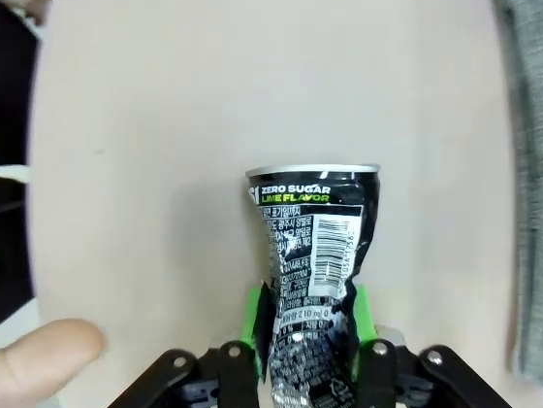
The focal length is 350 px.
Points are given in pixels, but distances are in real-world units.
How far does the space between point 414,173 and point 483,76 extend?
78 mm

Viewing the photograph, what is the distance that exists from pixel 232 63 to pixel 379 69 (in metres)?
0.075

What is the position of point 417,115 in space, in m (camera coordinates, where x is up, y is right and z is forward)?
(0.047, 0.075, 0.168)

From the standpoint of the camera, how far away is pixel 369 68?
16.6 cm

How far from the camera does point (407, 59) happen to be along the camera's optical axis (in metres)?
0.167

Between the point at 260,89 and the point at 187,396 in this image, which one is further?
the point at 260,89

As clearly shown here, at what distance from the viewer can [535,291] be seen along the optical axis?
0.518 feet

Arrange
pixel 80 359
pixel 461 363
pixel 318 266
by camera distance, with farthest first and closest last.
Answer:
pixel 80 359 > pixel 318 266 > pixel 461 363

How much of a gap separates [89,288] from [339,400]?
0.431 feet

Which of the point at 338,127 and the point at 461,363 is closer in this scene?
the point at 461,363

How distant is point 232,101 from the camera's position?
163 mm

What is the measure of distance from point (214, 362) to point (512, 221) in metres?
0.179

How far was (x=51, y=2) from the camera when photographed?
0.155 meters

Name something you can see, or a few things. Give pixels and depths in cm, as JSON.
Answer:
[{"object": "can", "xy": [310, 270], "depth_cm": 12.2}]

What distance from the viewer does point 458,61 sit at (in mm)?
168

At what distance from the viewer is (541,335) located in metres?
0.150

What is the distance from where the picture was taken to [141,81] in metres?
0.160

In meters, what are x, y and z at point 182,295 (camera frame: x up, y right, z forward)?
(-0.044, -0.044, 0.164)
